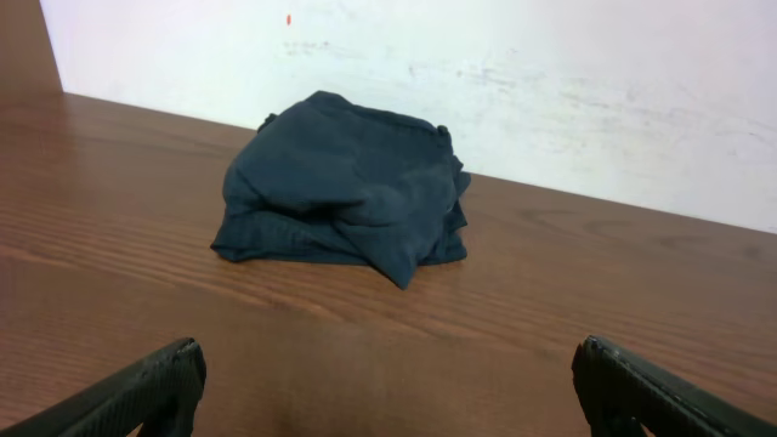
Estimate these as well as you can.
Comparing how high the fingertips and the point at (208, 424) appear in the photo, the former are higher.
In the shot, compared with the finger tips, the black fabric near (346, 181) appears higher.
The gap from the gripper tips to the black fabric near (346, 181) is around 10 inches.
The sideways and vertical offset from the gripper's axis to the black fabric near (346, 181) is 2 inches left and 2 inches down.
